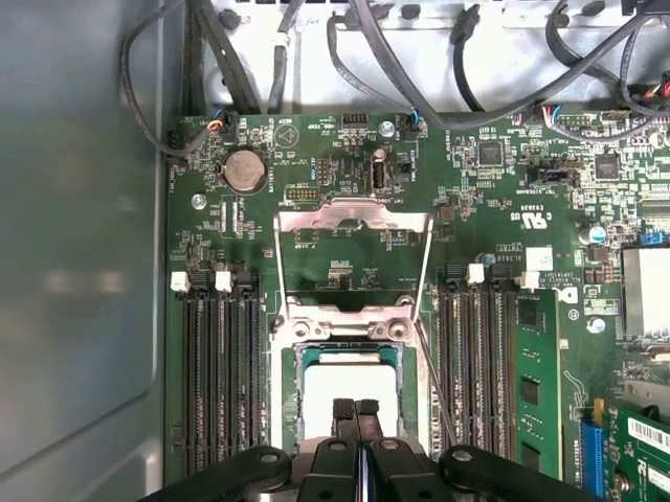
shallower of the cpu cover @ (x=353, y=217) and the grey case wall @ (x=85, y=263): grey case wall
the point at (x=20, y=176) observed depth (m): 0.115
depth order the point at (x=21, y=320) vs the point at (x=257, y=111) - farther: point at (x=257, y=111)
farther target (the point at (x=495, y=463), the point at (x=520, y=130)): point at (x=520, y=130)
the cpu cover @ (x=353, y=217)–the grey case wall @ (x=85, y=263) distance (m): 0.114
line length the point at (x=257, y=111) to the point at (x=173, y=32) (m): 0.058
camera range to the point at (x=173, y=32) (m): 0.214
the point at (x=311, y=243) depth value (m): 0.206
